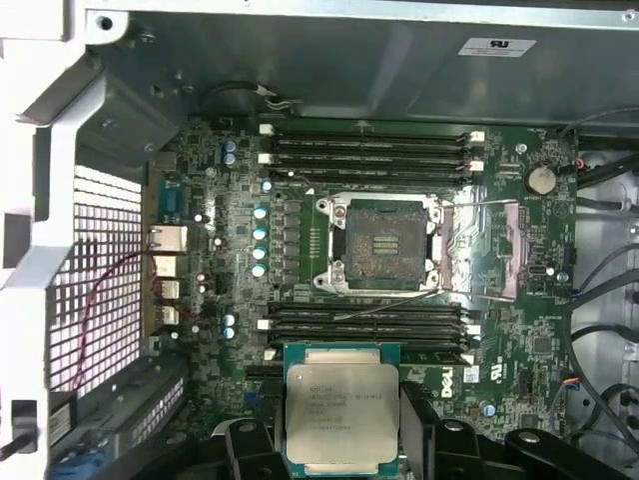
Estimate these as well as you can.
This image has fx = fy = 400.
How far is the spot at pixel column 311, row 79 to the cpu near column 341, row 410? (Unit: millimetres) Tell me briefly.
179mm
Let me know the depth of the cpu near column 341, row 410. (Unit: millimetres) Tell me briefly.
Estimated at 145mm.
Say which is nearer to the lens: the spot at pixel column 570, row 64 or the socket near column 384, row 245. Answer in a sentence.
The spot at pixel column 570, row 64 sits closer.
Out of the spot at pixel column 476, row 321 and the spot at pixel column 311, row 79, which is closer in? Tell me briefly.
The spot at pixel column 311, row 79, it seems.
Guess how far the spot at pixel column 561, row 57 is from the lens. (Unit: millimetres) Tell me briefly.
188mm.
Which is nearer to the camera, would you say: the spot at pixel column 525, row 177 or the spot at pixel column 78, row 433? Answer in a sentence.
The closer one is the spot at pixel column 78, row 433.
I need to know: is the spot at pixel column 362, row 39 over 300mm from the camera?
nope
